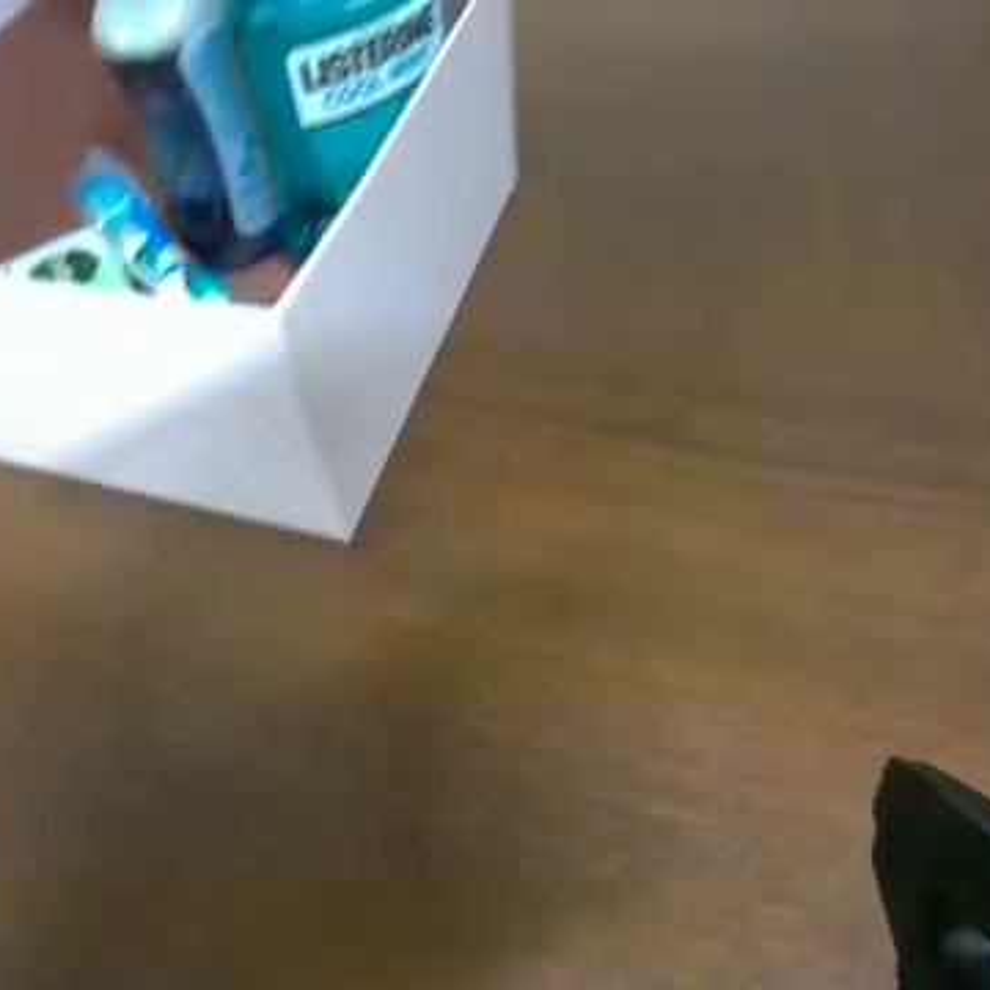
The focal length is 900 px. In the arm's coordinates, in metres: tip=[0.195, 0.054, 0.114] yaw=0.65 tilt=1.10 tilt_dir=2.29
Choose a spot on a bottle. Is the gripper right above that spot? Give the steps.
Bottle: pixel (163, 39)
Spot straight below the gripper: below the image
Offset right in the image ≈ -0.083 m
Offset up in the image ≈ 0.262 m
Image right, in the arm's axes = (cos(yaw), sin(yaw)) = (cos(0.65), sin(0.65)) = (0.796, 0.605)
Image up, in the arm's axes = (-sin(yaw), cos(yaw)) = (-0.605, 0.796)
Move = offset right * image right + offset up * image up = -0.083 * (0.796, 0.605) + 0.262 * (-0.605, 0.796) = (-0.225, 0.158) m
Goal = tip + move = (0.195, 0.054) + (-0.225, 0.158) = (-0.030, 0.212) m
Length of the move = sqrt((-0.225)^2 + 0.158^2) = 0.275 m
Lined up (within 0.02 m)? 0.275 >= 0.02, so no
